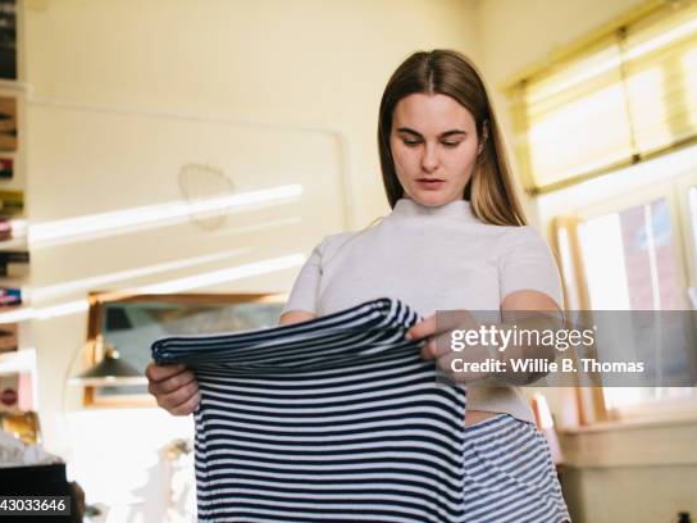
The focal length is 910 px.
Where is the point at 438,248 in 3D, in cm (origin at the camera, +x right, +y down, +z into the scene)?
(11, -2, 108)

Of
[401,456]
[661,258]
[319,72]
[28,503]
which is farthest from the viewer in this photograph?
[319,72]

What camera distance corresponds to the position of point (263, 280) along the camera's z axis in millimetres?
4865

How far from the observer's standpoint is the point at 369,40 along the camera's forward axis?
545 centimetres

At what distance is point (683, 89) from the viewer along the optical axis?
13.4ft

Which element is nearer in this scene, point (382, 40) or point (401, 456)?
point (401, 456)

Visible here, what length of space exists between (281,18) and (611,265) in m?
2.33

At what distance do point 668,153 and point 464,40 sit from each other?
1884 millimetres

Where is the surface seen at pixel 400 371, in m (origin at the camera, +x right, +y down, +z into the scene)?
(0.05, 0.11, 0.88)

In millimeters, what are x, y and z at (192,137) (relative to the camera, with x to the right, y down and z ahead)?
(-824, -655, 4840)

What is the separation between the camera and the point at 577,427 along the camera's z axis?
4.53 m

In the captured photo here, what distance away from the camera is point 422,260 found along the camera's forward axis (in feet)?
3.51

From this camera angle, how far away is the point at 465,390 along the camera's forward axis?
2.94ft

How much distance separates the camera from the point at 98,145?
4618 mm

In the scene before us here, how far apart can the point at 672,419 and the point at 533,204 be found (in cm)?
147

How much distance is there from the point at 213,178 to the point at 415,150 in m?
3.81

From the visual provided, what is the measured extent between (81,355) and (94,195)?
80cm

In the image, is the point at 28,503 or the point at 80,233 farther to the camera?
the point at 80,233

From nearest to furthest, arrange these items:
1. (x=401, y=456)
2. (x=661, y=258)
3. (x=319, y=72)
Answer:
(x=401, y=456)
(x=661, y=258)
(x=319, y=72)

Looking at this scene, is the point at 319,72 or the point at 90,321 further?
the point at 319,72

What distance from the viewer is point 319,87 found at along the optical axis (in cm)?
523

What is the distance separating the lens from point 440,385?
34.1 inches

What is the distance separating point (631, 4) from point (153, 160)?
2506 mm
